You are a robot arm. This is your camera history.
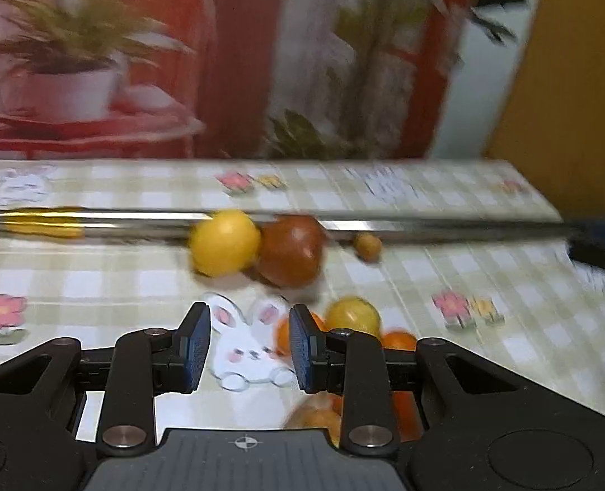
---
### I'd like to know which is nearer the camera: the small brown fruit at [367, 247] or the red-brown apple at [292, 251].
The red-brown apple

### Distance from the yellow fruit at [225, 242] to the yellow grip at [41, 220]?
7.1in

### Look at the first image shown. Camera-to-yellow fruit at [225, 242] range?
13.2in

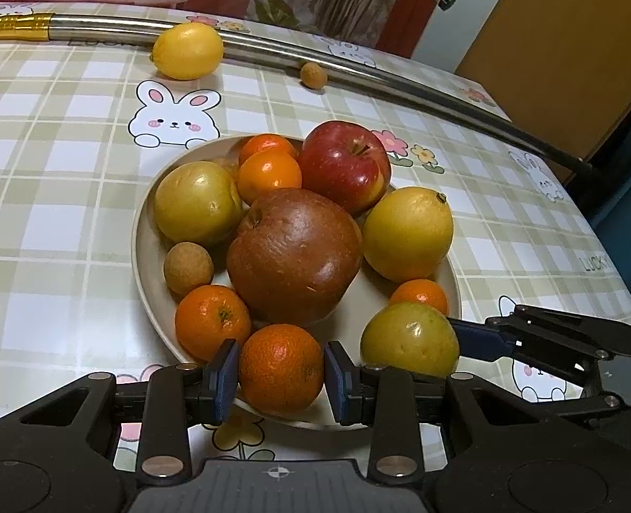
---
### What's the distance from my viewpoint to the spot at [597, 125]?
21.6in

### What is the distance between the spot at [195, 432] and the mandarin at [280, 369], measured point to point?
2.3in

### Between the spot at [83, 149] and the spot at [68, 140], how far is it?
0.6in

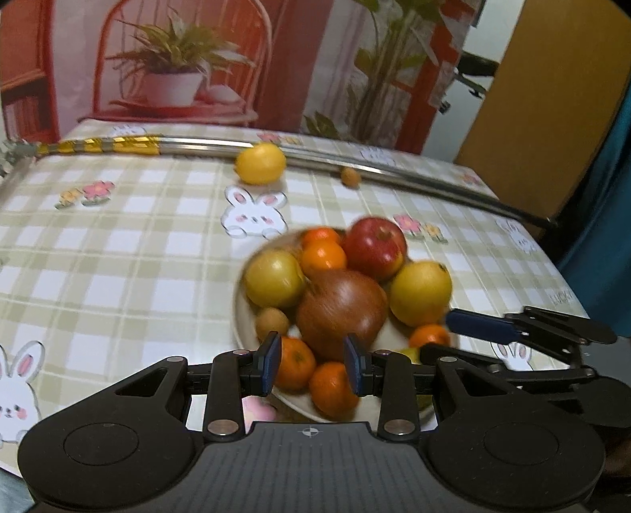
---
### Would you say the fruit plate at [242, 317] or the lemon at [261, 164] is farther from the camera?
The lemon

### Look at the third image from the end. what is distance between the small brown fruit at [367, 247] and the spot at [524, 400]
13.4in

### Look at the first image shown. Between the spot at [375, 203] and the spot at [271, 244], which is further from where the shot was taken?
The spot at [375, 203]

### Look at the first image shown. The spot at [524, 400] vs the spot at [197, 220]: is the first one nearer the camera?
Yes

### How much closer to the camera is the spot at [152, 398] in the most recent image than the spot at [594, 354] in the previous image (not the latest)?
3.0in

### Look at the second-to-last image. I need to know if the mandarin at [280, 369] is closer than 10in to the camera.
Yes

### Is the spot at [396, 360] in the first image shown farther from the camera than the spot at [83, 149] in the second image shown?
No

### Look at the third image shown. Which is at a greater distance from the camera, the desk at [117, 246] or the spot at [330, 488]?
The desk at [117, 246]

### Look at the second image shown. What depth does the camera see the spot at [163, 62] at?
11.0in

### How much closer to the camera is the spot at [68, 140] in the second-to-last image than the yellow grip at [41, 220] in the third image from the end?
4.6in

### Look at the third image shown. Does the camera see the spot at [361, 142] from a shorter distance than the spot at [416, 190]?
No

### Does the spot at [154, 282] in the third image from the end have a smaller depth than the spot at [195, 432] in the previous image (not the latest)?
No

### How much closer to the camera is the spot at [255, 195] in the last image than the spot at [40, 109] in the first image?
7.7in

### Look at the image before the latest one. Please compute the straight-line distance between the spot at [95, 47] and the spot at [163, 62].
3.8in

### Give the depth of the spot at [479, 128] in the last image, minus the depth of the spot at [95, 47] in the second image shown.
12.8in

